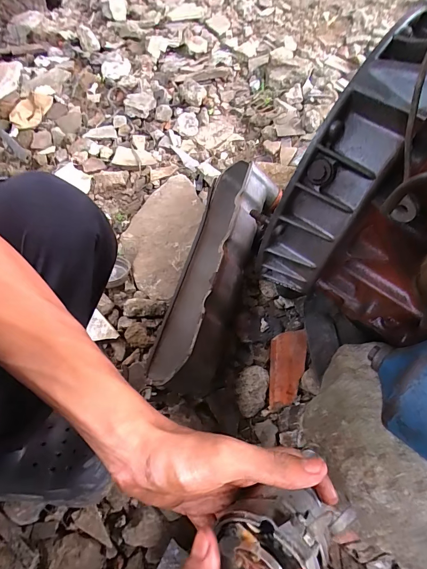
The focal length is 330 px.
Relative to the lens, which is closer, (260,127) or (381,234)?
(381,234)

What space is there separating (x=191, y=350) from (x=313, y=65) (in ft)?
2.93

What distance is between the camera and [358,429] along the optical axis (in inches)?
13.95

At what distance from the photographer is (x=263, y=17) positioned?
1.08 meters

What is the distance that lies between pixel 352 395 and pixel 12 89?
47.77 inches

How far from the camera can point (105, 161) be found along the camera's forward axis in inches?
33.72

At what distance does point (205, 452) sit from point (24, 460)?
402 millimetres

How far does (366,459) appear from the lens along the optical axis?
329 mm

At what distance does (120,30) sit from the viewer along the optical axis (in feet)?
3.48

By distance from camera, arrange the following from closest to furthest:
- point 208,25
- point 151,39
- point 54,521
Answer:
point 54,521 < point 151,39 < point 208,25

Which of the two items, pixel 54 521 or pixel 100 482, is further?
pixel 54 521

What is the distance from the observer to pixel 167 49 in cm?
101.9

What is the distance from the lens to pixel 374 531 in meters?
0.32

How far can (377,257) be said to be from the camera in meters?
0.35

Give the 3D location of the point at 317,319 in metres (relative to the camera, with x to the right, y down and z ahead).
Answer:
(0.169, 0.058, 0.536)

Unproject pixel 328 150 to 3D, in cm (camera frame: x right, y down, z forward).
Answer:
(10.3, -12.0, 29.5)

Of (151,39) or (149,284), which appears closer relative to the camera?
(149,284)

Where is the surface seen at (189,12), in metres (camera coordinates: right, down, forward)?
(-0.080, -0.920, 1.113)

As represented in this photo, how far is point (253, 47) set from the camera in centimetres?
102.6

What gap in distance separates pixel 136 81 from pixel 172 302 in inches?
29.77

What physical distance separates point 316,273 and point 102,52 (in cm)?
107.1

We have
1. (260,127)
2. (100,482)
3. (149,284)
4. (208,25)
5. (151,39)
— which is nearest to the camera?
(100,482)

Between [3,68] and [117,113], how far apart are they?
16.42 inches
